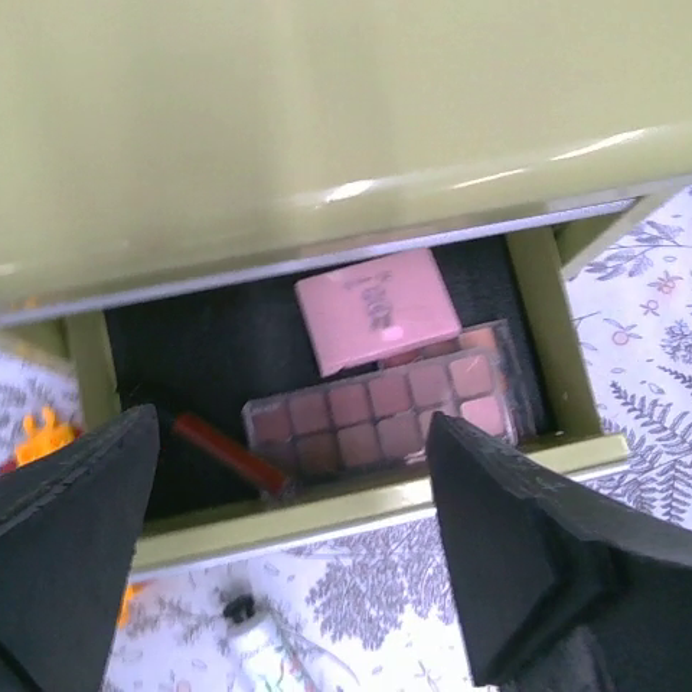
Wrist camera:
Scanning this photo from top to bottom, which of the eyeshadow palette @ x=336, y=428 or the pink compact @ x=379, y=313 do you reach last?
the eyeshadow palette
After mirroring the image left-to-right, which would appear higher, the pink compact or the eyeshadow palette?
the pink compact
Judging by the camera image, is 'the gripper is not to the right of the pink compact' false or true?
true
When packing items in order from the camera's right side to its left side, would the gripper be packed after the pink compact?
yes
